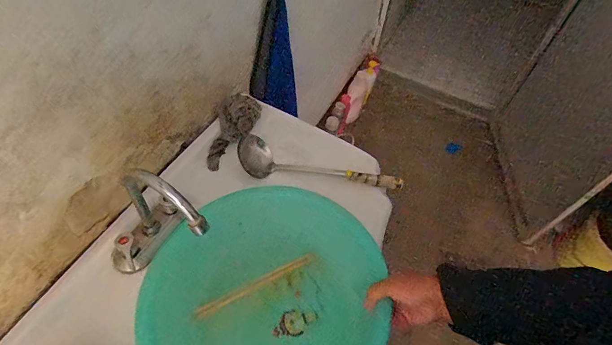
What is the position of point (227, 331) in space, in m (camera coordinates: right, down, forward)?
(-0.127, 0.257, 0.581)

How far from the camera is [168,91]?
0.64 m

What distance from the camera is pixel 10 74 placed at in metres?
0.40

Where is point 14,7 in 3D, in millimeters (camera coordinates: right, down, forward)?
(-309, -174, 381)

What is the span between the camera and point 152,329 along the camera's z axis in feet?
1.73

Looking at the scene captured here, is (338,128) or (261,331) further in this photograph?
(338,128)

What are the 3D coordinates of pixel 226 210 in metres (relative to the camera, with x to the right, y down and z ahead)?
(-0.138, 0.066, 0.621)

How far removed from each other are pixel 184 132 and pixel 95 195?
0.20 m

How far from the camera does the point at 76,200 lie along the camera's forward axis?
550 mm

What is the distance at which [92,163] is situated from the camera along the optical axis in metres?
0.56

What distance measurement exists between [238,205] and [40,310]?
0.36 metres

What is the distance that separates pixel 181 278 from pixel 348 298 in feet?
0.90

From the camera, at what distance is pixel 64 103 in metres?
0.47

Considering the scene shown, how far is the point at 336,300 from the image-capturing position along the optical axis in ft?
1.95

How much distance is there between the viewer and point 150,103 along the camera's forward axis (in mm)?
620

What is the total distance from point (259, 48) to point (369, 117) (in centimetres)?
98.4

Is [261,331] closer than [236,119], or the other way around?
[261,331]

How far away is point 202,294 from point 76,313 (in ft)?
0.70

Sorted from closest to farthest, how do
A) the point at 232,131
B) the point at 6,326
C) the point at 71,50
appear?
1. the point at 71,50
2. the point at 6,326
3. the point at 232,131

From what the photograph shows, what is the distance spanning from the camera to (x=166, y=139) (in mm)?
680

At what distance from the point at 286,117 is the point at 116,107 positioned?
0.36m

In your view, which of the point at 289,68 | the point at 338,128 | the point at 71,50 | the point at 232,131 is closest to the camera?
the point at 71,50

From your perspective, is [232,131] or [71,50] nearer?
[71,50]
